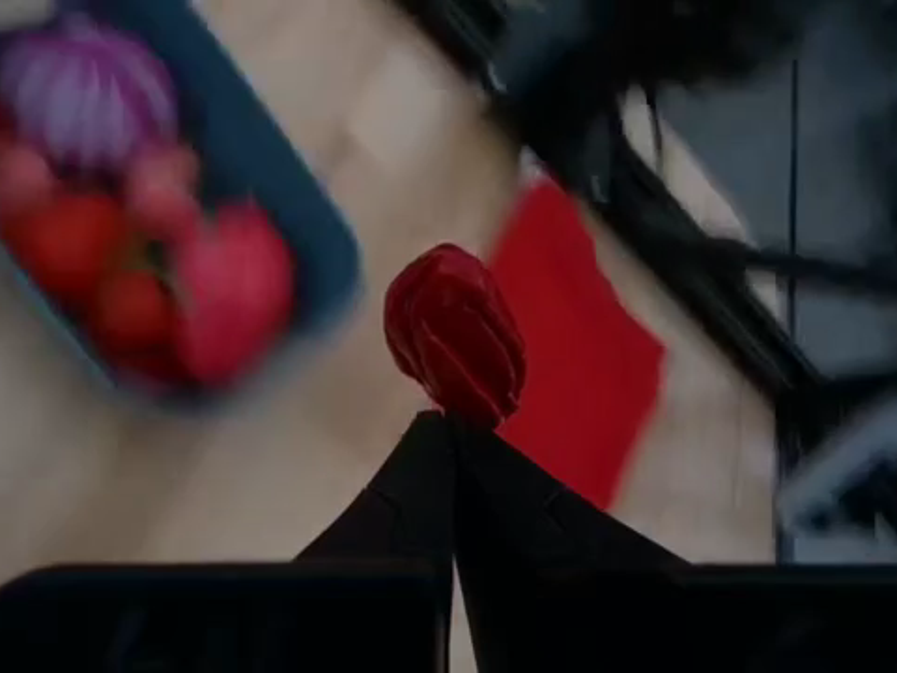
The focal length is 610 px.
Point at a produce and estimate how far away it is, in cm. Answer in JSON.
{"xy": [85, 90], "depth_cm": 21.0}
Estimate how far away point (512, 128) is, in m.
0.415
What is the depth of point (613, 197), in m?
0.436
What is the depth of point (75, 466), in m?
0.213
